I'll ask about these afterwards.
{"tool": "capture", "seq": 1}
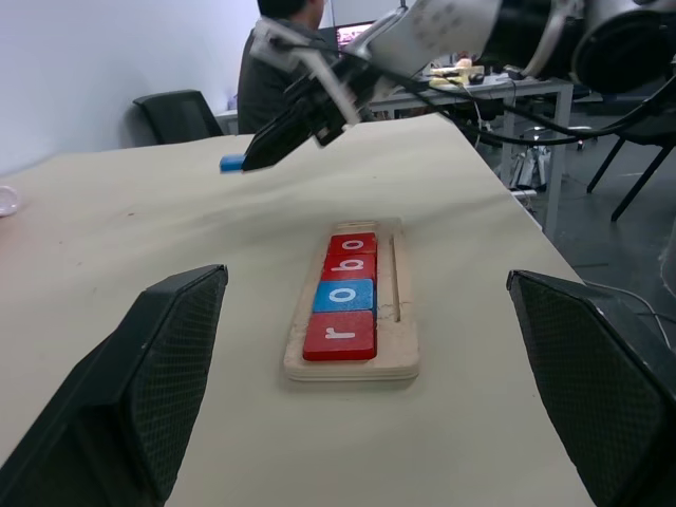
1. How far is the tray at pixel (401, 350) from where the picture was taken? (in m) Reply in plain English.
I'd estimate 0.178 meters.
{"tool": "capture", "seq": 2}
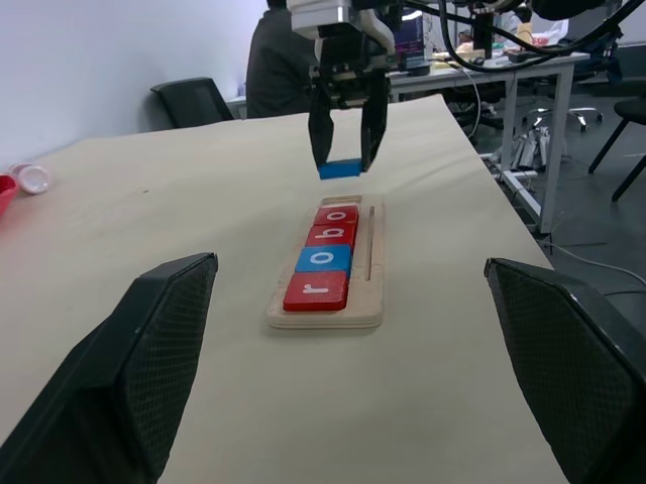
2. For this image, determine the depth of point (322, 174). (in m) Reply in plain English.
About 0.320 meters.
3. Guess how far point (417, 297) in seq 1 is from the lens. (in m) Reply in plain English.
Around 0.223 meters.
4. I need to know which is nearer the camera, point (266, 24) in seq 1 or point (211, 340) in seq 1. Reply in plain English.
Point (211, 340) in seq 1 is nearer the lens.
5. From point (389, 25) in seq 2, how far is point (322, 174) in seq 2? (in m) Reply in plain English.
Looks like 0.126 meters.
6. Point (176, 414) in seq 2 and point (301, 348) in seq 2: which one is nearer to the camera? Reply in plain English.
Point (176, 414) in seq 2, by the look of it.
